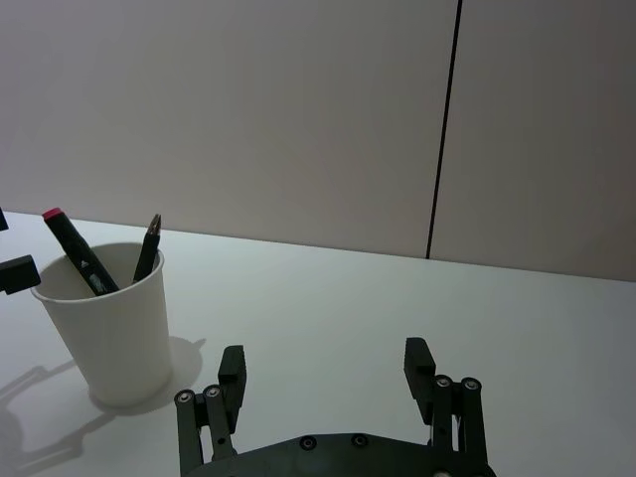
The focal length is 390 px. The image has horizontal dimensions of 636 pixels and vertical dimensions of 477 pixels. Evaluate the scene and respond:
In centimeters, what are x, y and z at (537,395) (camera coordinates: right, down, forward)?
(19.0, 13.4, 33.3)

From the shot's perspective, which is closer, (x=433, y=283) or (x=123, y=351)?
(x=123, y=351)

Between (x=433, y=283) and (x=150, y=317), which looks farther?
(x=433, y=283)

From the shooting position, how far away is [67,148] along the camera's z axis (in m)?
0.586

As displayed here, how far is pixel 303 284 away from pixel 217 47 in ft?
0.991

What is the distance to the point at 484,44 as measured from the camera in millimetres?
394

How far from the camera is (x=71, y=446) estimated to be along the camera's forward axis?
29.5 cm

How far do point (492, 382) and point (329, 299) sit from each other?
18.5 centimetres

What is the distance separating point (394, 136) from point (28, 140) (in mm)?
553

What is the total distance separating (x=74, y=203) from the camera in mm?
636

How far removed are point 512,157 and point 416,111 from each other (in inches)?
4.69

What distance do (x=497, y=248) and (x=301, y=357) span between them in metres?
0.291

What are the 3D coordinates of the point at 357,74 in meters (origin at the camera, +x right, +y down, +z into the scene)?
(0.046, -0.186, 0.439)

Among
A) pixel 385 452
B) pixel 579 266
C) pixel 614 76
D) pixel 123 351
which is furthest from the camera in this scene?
pixel 579 266

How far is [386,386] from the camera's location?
343 millimetres

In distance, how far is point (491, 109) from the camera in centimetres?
42.1

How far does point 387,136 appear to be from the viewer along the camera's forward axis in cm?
46.4

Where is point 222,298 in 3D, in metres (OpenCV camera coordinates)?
(-0.109, 0.069, 0.455)

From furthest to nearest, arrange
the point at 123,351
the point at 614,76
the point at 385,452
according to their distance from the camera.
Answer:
1. the point at 614,76
2. the point at 123,351
3. the point at 385,452

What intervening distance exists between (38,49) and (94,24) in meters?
0.103

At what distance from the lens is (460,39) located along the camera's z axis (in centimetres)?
39.8

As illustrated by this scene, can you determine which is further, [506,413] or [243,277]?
[243,277]

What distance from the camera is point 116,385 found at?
1.003 ft
